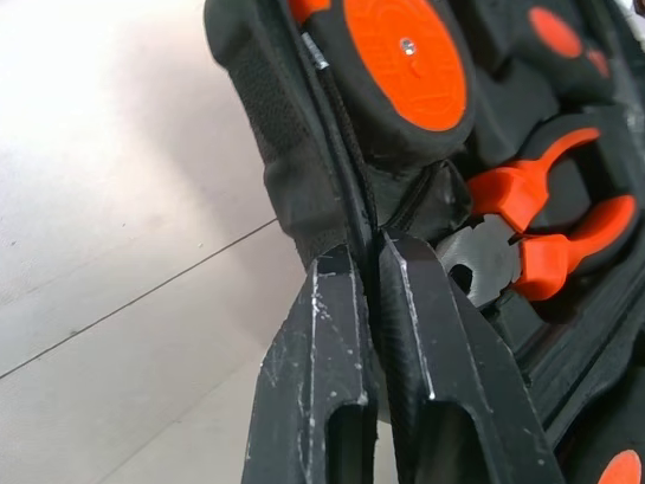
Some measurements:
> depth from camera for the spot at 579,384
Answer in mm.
approximately 133 millimetres
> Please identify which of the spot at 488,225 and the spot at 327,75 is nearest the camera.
the spot at 327,75
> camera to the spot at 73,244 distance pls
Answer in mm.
approximately 155 millimetres
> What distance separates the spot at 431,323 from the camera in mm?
approximately 66 millimetres
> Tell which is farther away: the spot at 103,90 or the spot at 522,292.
the spot at 103,90
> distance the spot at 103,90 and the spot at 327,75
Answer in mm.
approximately 124 millimetres
